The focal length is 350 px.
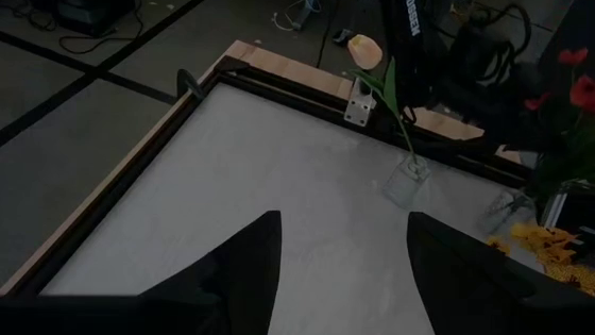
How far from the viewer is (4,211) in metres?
1.34

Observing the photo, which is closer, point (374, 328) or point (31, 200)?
point (374, 328)

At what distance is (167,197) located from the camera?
21.33 inches

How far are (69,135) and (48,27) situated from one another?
3.119 ft

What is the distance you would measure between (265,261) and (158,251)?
450 millimetres

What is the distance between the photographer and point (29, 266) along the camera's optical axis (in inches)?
16.80

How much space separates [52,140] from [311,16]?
215.7cm

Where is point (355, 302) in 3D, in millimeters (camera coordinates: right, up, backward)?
(84, -194, -488)

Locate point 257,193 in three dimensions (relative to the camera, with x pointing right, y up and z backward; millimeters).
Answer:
(-66, -43, -582)

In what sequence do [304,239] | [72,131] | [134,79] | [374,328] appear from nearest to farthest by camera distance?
[374,328], [304,239], [72,131], [134,79]

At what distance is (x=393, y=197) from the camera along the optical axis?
24.49 inches

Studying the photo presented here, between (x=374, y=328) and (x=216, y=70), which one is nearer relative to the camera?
(x=374, y=328)

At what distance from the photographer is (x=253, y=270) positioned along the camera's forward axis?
7.3 centimetres

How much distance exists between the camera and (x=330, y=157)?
0.67m

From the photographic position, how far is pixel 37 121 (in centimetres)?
164.3

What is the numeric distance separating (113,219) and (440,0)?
2891 mm

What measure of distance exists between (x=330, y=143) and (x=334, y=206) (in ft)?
0.52

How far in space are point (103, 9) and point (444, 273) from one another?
103.94 inches

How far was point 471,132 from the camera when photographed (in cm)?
81.3

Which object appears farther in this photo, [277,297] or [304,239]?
[304,239]

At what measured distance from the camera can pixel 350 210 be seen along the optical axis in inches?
23.48

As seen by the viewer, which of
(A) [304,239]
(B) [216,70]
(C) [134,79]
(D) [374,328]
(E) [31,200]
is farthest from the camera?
(C) [134,79]

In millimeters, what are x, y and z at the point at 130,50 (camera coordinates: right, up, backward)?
(-1008, 706, -2128)
